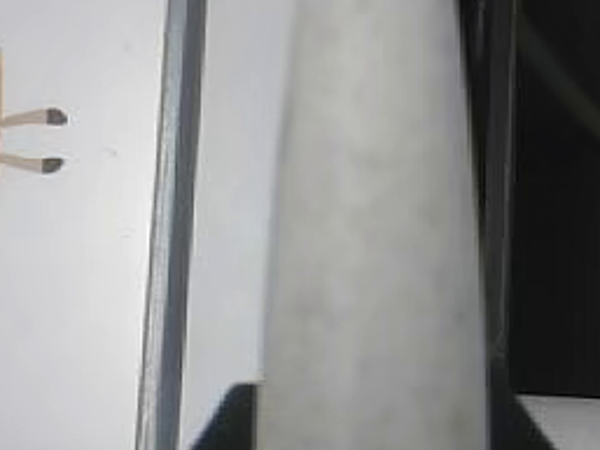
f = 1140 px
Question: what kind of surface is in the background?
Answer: it's mostly a plain white surface with a grey metal strip running across it.

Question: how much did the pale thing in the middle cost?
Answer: can't tell from a photo

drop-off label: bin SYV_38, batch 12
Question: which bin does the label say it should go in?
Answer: it should go in bin SYV_38.

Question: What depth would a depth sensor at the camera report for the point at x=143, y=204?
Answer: 366 millimetres

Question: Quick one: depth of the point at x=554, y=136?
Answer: 320 millimetres

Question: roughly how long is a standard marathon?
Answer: about 42 kilometres

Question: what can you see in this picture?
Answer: there's a big pale grey blurry object up close, a metal strip, a dark panel on the right, dark gripper parts at the bottom, and two thin tan bits with dark tips on the left.

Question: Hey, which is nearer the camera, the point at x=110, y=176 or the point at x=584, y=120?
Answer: The point at x=584, y=120

